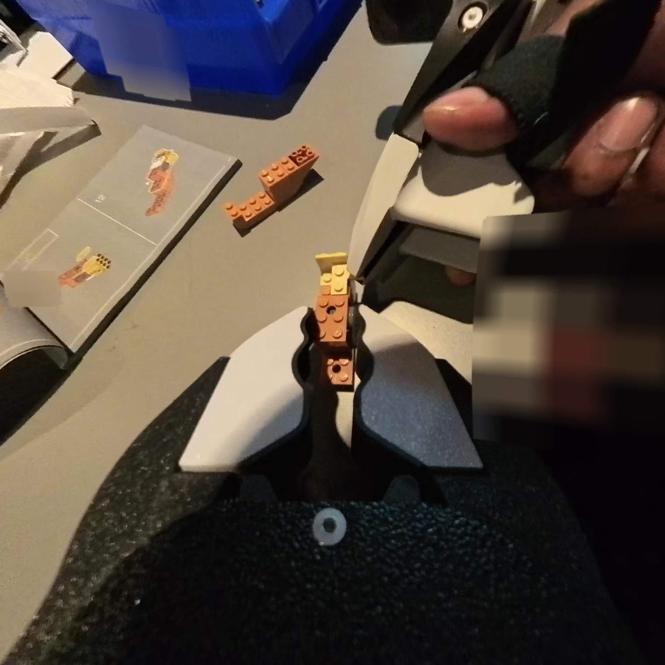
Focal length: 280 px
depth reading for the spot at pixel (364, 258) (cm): 13
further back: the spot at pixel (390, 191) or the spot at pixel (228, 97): spot at pixel (228, 97)
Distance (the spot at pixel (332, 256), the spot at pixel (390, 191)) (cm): 4
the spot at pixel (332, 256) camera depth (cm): 14
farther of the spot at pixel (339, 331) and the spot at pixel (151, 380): spot at pixel (151, 380)
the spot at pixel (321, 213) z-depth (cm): 20
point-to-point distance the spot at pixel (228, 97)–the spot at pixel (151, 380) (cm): 26
